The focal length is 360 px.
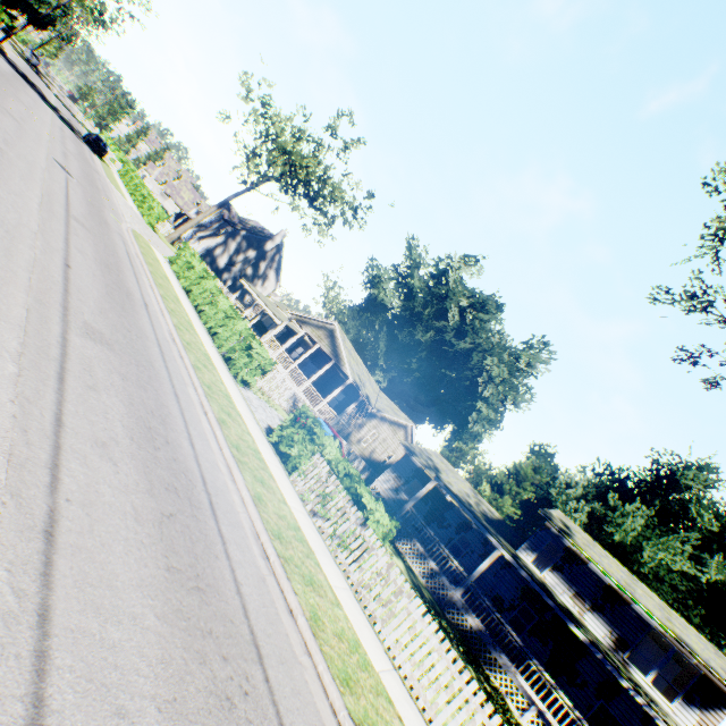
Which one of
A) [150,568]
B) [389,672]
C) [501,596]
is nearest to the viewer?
[150,568]

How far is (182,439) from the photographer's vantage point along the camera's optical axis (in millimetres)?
7078

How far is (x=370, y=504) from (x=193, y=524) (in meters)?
5.45

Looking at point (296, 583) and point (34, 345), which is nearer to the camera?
point (34, 345)

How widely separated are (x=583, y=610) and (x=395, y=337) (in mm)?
48204

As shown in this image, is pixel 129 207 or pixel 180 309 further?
pixel 129 207

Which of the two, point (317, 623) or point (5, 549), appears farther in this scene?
point (317, 623)

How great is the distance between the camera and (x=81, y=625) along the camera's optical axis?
9.77ft

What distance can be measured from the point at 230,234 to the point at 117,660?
165ft

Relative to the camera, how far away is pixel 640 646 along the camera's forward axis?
2222 centimetres

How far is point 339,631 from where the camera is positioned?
666 centimetres

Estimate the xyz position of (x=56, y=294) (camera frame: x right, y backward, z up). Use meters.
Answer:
(-5.84, -6.91, 1.31)

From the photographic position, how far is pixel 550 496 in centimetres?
3950

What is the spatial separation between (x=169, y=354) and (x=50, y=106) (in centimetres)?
4104

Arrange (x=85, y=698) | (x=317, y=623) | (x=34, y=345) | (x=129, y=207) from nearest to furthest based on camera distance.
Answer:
(x=85, y=698), (x=34, y=345), (x=317, y=623), (x=129, y=207)

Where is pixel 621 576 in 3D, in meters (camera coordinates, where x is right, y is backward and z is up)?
(15.05, -21.17, -12.47)

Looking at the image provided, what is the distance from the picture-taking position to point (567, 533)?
21.9m

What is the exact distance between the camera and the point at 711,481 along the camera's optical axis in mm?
36375

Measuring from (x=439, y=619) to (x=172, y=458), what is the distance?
49.2 ft

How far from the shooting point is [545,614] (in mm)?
20812

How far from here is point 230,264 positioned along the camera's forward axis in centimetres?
4888

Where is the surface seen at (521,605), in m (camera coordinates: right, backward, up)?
(9.33, -21.41, -14.28)

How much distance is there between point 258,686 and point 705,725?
24.7 metres
